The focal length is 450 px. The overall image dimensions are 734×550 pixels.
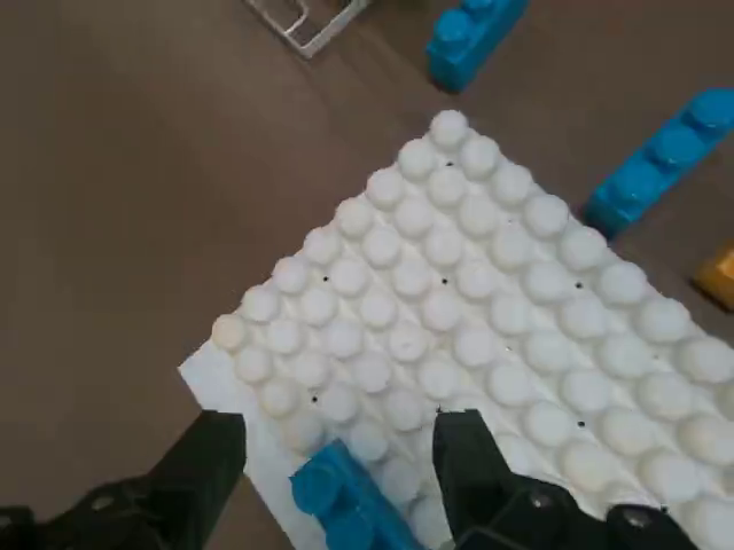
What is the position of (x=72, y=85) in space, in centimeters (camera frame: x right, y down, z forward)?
(-31.2, -20.4, 46.1)

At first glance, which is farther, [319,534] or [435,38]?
[435,38]

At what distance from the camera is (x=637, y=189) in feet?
0.882

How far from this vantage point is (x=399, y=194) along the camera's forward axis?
319 mm

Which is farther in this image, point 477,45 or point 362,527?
point 477,45

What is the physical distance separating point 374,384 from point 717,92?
27.7cm

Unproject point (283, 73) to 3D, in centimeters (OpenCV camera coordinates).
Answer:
(-8.0, -19.0, 40.7)

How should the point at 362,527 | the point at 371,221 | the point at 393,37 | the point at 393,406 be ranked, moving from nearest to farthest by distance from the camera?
the point at 362,527 < the point at 393,406 < the point at 371,221 < the point at 393,37

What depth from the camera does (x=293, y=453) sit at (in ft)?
1.054

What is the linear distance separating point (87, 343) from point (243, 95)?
26.4 centimetres

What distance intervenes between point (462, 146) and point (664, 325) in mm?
173

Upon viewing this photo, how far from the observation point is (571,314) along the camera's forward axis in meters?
0.279

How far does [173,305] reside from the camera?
0.377 meters

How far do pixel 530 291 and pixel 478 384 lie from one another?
6.9cm

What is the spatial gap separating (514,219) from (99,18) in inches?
19.16

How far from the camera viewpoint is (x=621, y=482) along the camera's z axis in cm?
25.7

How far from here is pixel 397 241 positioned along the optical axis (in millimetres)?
313

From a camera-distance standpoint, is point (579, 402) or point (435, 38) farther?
point (435, 38)

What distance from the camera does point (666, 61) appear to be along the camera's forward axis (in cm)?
33.1

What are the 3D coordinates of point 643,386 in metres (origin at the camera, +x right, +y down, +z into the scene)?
(0.164, 0.064, 0.263)

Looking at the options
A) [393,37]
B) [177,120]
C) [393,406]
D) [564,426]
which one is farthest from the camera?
[177,120]

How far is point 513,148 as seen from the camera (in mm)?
344

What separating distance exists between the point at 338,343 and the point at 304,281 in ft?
0.172
